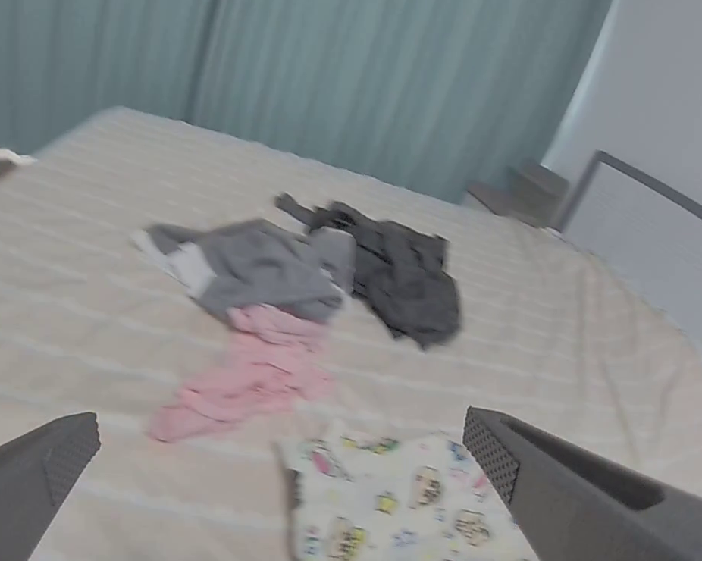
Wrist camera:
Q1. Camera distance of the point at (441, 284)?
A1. I'd estimate 77 centimeters.

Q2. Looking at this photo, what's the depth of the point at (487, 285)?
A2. Its depth is about 103 centimeters.

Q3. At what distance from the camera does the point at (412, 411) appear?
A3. 56 centimeters or so.

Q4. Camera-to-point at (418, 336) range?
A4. Around 70 centimeters.

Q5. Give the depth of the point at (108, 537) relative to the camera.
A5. 27 centimeters.

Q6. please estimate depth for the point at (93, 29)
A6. Depth: 109 centimeters.

